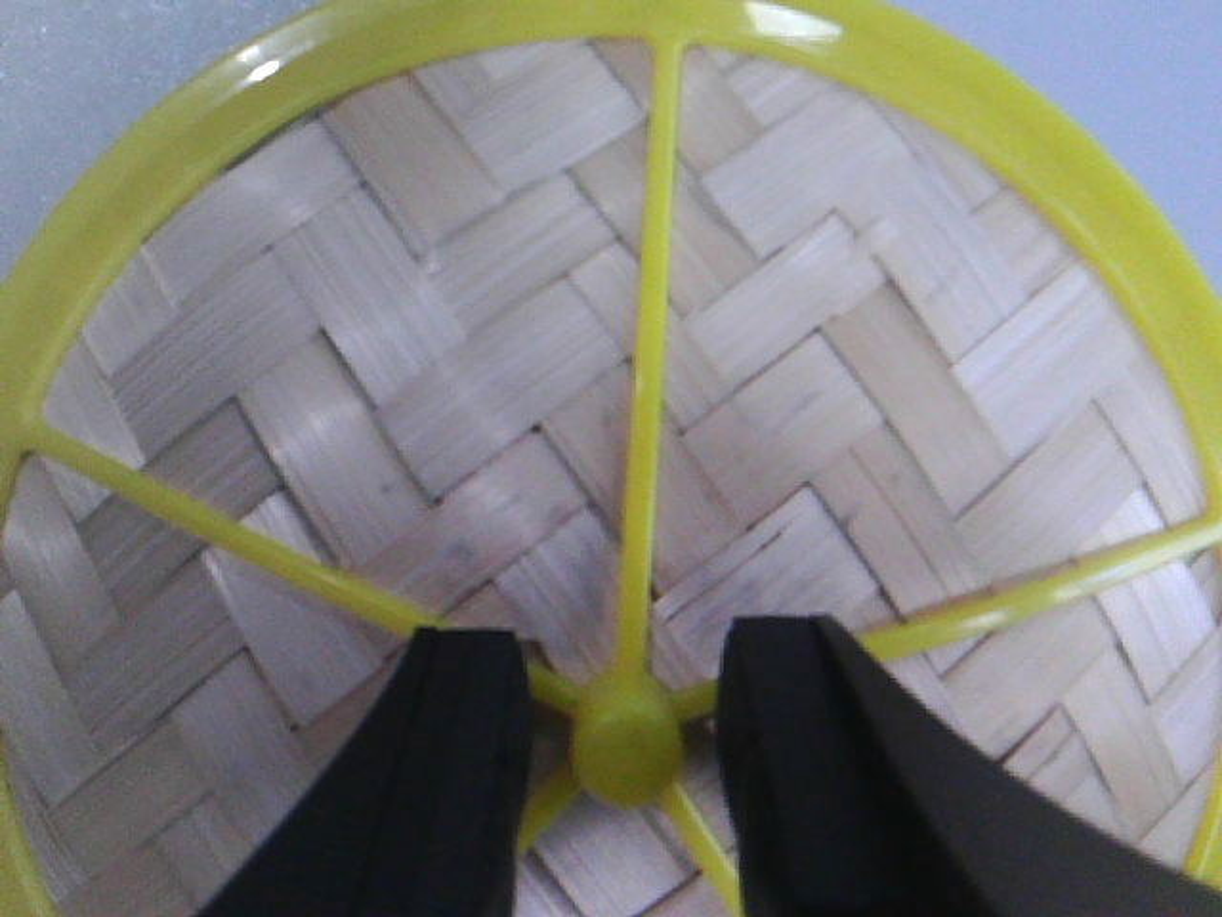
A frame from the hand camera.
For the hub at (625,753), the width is 1.3 cm.
